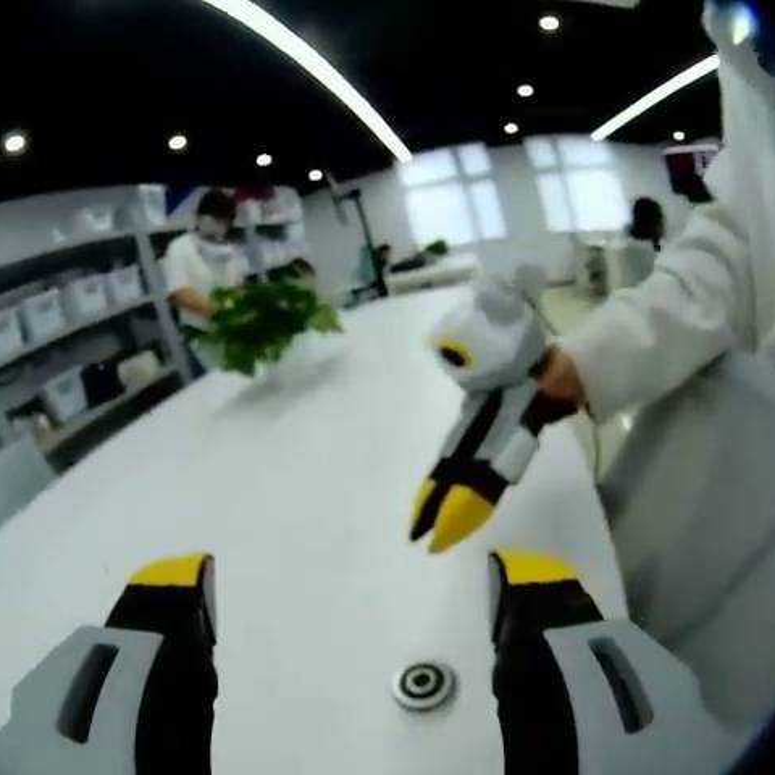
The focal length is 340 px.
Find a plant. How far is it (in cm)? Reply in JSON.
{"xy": [257, 318], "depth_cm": 76.3}
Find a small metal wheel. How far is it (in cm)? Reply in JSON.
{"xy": [425, 685], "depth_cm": 16.3}
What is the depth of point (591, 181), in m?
3.187
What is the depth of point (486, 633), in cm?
20.1
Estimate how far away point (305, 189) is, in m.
4.648
